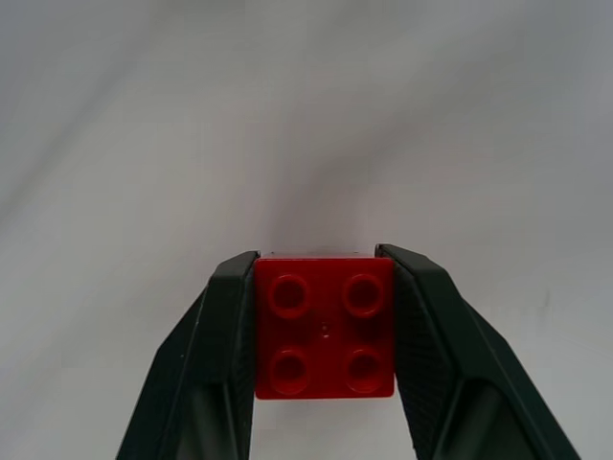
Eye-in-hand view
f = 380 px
camera-to-spot at [287, 129] minus camera-to-spot at [249, 362] (metres)?
=> 0.064
Distance of the spot at [305, 279] relative to the spot at [249, 362] (metres)?
=> 0.020
Check whether the distance from the camera to the spot at [305, 279] exceeds 0.06 m. Write 1 for yes and 0 for no.
=> 1
Which of the spot at [367, 395] and the spot at [42, 180] is at the front, depth-wise?
=> spot at [367, 395]
the depth at the spot at [530, 312] (metres)?
=> 0.127
